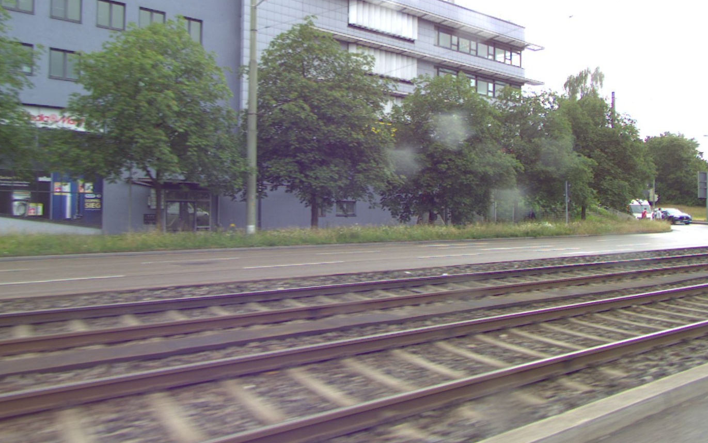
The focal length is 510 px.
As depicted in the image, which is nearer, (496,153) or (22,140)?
(22,140)

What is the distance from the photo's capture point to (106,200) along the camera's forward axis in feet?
102

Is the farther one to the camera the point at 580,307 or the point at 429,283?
the point at 429,283

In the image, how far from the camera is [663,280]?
1110 centimetres

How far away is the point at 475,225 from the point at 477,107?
729cm

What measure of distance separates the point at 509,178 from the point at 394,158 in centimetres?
690

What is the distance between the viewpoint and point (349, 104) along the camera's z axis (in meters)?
26.4

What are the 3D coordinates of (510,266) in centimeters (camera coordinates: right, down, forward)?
(368, 102, 1246)

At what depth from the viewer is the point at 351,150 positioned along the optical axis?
2581 cm

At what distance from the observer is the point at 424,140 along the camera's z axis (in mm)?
31529

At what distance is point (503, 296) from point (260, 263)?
6.47 m

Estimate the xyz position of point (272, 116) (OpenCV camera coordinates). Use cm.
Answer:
(-414, -513, 2533)

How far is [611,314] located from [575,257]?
7.84 meters

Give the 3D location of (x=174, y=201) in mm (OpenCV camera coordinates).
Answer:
(-14087, -1477, 38736)

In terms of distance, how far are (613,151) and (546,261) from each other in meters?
31.5

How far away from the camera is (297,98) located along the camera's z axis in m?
23.9

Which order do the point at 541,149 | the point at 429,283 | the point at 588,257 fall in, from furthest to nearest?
1. the point at 541,149
2. the point at 588,257
3. the point at 429,283

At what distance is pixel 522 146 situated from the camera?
119 ft

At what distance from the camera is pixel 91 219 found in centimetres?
3083

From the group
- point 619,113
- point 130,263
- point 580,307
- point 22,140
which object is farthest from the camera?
point 619,113

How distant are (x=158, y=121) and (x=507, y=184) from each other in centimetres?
2450

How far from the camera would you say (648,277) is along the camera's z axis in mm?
11139

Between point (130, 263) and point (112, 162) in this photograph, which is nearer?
point (130, 263)
